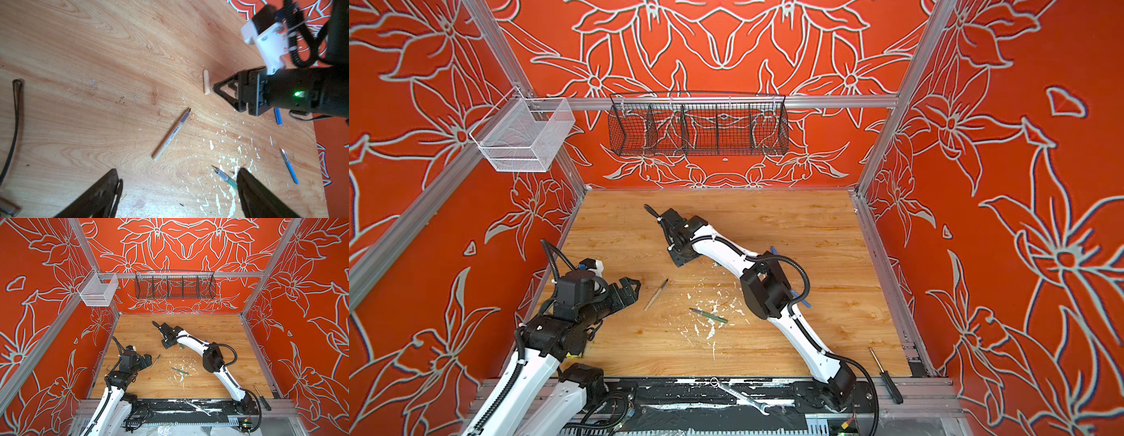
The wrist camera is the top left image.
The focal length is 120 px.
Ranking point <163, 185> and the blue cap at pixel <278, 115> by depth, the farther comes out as the blue cap at pixel <278, 115>.
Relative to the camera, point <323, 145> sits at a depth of 608 mm.
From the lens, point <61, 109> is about 176 mm away.
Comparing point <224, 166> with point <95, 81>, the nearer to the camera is point <95, 81>.
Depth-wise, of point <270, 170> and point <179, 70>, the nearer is point <179, 70>.
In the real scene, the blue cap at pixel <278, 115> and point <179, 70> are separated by 401 mm, point to point.
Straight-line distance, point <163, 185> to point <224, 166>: 156 mm.
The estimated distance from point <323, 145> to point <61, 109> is 1007 mm.
